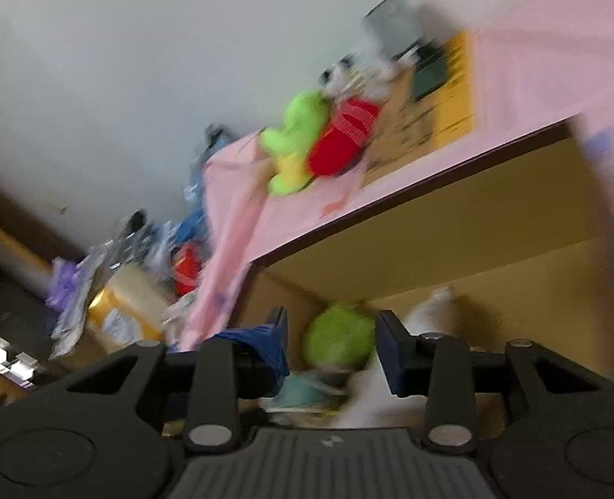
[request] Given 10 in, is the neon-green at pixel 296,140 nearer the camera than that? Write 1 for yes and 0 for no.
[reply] 0
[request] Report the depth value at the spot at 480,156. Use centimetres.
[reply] 21.5
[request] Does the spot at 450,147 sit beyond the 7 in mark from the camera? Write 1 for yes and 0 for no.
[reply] 1
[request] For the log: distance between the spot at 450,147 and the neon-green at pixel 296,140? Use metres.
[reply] 0.293
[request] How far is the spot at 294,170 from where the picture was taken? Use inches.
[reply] 25.9
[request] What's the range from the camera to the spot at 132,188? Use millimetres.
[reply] 1156
